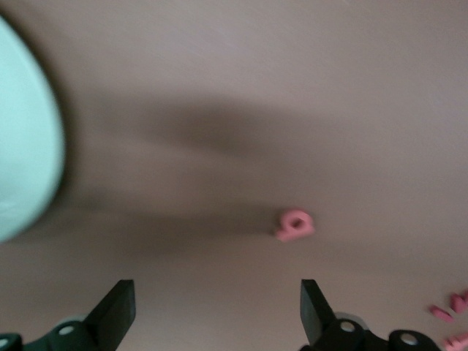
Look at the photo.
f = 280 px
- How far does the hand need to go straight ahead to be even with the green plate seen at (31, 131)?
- 4.8 centimeters
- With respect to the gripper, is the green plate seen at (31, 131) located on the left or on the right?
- left
